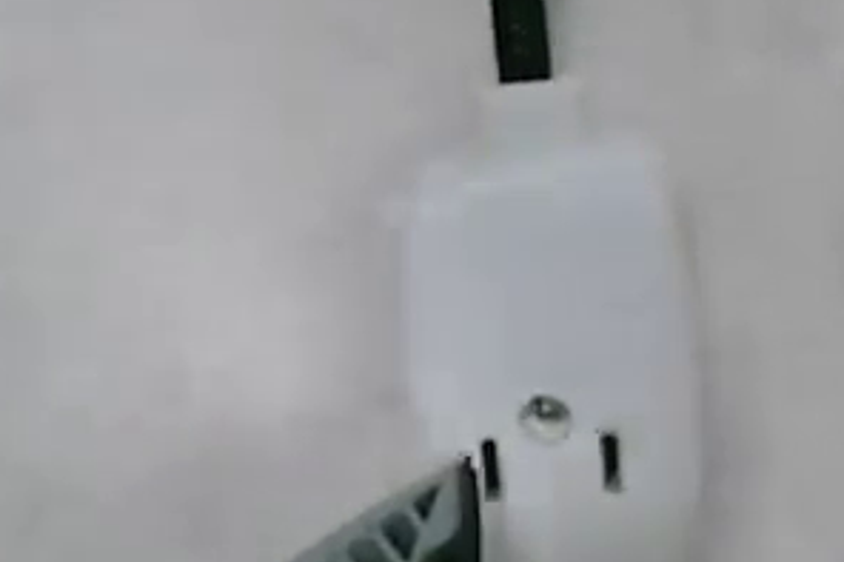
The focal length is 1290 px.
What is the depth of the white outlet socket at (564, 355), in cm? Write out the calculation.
Actual span ≈ 3.2 cm
Opposite edges: (409, 374), (698, 340)
Span in the image = √((698 − 409)² + (374 − 340)²) = 291 px
Depth = focal length × actual span / span in the image = 1290 × 3.2 / 291 = 14.2 cm
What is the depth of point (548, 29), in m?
0.13
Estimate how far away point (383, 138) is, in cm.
13.4
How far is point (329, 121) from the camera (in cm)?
13.3
